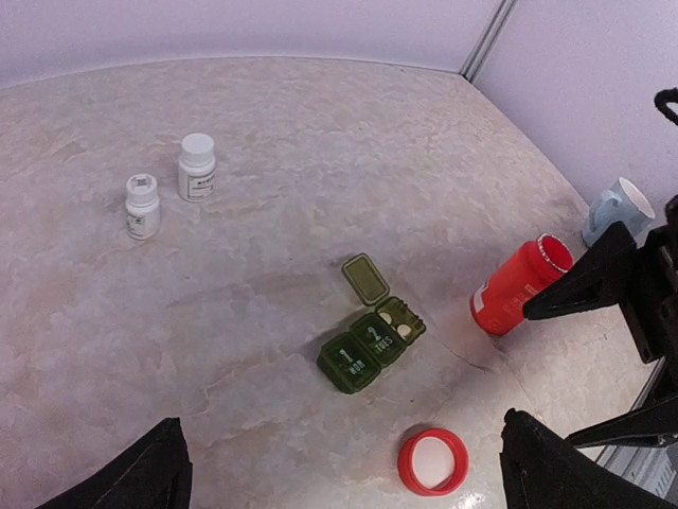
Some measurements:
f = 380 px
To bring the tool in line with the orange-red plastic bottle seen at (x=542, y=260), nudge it right.
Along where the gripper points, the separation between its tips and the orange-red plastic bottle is 180 mm.
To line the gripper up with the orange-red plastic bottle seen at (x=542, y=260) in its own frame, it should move 163 mm to the right and 36 mm down.
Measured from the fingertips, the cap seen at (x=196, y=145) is 272 mm away.
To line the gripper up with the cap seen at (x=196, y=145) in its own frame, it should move 121 mm to the left and 42 mm up.
